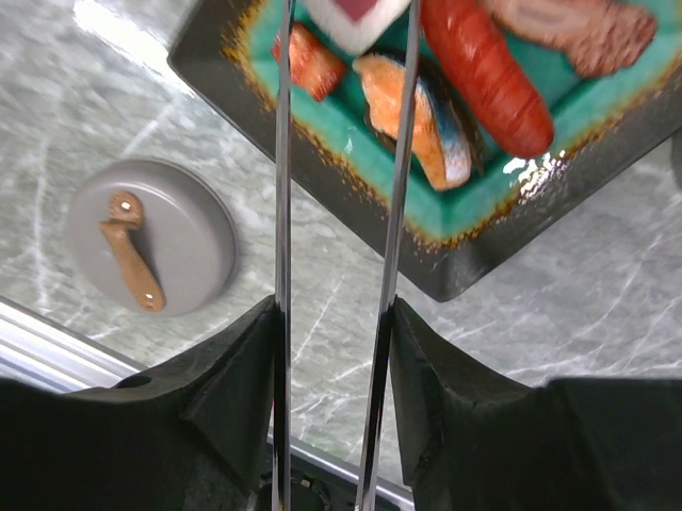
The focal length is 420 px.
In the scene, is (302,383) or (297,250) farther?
(302,383)

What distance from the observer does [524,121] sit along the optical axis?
0.19 metres

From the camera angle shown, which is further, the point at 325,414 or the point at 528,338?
the point at 325,414

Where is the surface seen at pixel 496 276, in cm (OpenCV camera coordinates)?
(9.6, 1.5, 27.2)

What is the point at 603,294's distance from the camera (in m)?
0.27

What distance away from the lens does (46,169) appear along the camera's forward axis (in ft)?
0.89

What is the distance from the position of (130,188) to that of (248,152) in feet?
0.24

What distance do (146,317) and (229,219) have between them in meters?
0.12

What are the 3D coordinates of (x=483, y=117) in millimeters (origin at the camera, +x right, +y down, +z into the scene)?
(62, -63, 194)

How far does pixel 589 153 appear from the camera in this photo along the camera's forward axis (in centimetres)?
20.9

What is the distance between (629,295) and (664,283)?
0.02 metres

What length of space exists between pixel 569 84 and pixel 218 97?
177 millimetres

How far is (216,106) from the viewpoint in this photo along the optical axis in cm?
21.9

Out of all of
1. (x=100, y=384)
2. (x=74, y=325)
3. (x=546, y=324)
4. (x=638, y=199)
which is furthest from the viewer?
(x=100, y=384)

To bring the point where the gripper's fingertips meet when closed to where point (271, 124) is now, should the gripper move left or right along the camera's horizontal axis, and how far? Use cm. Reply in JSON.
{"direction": "left", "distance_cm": 3.6}

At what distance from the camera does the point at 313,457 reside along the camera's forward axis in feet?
1.23

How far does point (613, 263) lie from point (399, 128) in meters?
0.17

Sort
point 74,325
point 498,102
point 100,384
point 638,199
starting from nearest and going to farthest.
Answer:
1. point 498,102
2. point 638,199
3. point 74,325
4. point 100,384

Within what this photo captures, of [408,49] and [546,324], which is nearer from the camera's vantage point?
[408,49]

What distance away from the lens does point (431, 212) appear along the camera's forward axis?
9.46 inches

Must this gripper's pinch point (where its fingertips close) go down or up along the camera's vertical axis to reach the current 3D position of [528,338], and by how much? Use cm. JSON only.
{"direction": "down", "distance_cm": 4.1}

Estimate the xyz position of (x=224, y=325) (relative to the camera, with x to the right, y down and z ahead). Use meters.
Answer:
(-0.094, 0.054, 0.315)

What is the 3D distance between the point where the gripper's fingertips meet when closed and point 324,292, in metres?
0.14

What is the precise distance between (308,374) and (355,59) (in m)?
0.23

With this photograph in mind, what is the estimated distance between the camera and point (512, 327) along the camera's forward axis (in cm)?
28.9

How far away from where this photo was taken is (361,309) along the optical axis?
295 millimetres

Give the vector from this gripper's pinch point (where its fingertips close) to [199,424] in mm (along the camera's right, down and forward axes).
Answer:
(-16, 6, -89)
